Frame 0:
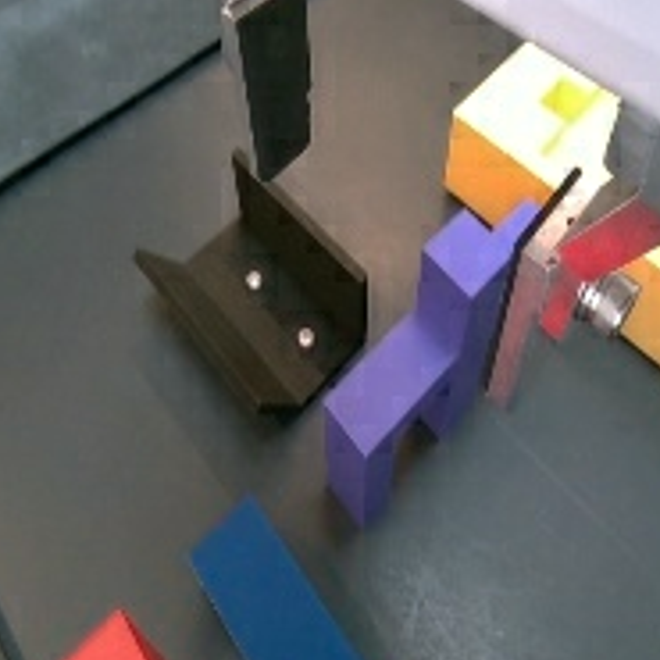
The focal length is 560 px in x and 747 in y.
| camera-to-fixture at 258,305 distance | 367 mm. |
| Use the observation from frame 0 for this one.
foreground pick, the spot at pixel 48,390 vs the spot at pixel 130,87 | The spot at pixel 48,390. |
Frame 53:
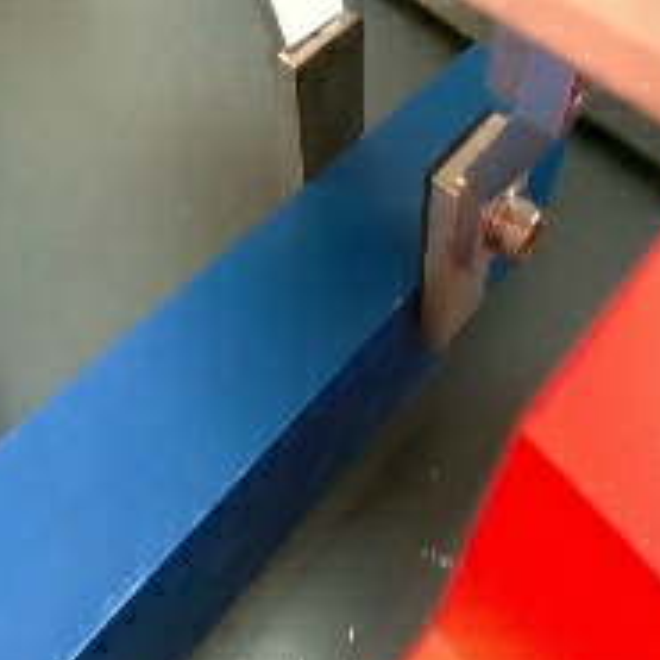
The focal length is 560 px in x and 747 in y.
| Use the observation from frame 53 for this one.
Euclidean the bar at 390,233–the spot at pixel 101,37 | 172 mm. |
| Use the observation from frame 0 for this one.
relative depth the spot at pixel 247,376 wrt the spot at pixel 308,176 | -119 mm. |
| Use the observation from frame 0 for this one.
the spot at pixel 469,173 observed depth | 393 mm. |
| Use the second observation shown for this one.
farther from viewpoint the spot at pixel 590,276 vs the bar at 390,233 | The spot at pixel 590,276. |
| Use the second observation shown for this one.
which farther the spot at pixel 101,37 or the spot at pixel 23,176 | The spot at pixel 101,37. |
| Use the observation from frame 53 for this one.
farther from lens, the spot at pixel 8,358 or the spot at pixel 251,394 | The spot at pixel 8,358. |
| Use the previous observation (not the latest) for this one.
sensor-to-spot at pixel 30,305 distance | 380 mm. |
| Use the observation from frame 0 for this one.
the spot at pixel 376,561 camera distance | 293 mm. |
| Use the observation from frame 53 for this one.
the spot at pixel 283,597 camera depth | 131 mm. |
